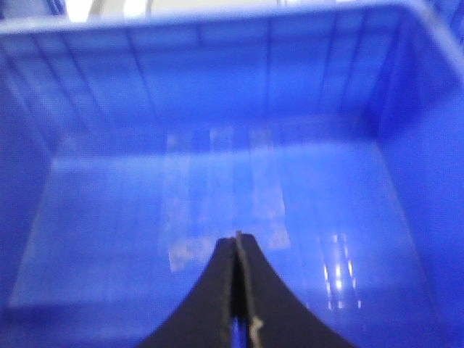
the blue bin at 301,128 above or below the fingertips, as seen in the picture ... above
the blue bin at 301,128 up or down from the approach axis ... down
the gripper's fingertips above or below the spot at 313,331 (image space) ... above
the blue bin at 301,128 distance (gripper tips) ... 32.8 cm
